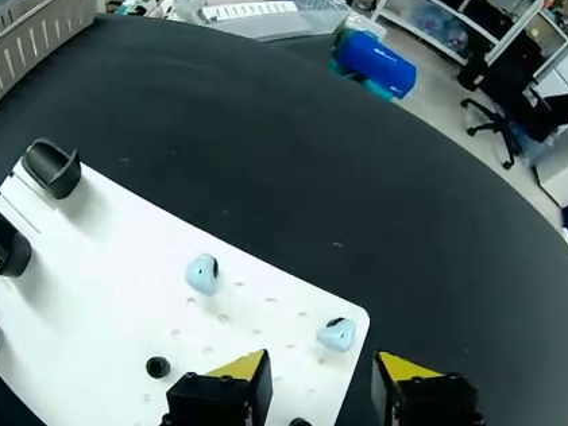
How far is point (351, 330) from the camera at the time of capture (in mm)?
124

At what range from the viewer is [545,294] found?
0.699ft

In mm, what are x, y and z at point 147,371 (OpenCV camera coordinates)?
(-70, 74, 113)

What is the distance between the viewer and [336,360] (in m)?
0.14

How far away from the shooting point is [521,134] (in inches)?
65.27

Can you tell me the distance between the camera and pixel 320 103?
25.4 centimetres

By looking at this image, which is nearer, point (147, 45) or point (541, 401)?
point (541, 401)

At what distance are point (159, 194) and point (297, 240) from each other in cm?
9.8

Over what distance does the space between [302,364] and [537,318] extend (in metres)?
0.26

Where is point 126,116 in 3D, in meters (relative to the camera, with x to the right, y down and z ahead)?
(-0.135, -0.084, 0.206)

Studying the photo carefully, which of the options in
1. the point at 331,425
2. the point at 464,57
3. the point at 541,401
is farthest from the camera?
the point at 464,57

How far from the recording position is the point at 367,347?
0.517 ft

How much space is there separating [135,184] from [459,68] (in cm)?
324.9

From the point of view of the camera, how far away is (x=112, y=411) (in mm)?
105

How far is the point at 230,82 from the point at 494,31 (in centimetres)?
291.0

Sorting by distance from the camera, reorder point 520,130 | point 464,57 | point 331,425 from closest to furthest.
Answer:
point 331,425
point 520,130
point 464,57

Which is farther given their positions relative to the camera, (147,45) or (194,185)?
(147,45)

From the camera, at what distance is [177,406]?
6.5 cm

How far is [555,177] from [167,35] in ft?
8.67

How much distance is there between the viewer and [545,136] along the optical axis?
4.384 ft

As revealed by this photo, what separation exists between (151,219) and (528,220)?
0.40m

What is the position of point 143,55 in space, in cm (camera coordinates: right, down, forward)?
(-15.7, -17.3, 24.9)
